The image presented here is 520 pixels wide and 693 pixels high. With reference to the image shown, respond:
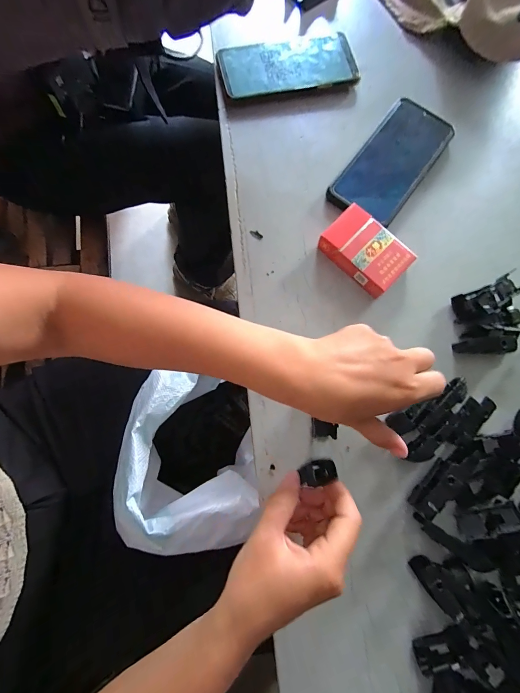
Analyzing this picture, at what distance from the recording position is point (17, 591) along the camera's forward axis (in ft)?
0.98

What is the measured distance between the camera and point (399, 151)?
1.147ft

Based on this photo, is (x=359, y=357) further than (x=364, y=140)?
No

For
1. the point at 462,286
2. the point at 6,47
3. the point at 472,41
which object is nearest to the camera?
the point at 6,47

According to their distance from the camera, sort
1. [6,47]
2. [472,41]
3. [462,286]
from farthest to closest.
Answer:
[472,41] → [462,286] → [6,47]

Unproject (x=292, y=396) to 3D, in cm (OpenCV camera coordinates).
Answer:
(2.3, 3.5, 21.1)

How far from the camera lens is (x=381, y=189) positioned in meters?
0.34

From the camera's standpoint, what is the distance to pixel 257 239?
1.084 feet

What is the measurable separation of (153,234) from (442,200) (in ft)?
2.64

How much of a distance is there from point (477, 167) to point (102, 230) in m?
0.65

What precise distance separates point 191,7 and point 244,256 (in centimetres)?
18.3

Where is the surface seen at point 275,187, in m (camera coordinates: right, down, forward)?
(0.018, -0.183, 0.346)

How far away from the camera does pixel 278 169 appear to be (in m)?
0.35

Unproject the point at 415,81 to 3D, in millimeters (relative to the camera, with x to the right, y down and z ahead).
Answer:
(194, -332, 375)

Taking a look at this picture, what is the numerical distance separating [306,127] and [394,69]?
0.480ft

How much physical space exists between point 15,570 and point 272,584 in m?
0.28

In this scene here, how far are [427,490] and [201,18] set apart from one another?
16.52 inches

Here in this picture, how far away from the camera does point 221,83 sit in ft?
1.17

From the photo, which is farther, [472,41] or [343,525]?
[472,41]

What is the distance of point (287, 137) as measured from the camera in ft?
1.17

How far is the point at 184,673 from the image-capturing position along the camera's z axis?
0.641 feet

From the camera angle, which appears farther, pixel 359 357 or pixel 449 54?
pixel 449 54

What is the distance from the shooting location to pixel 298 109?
0.36m
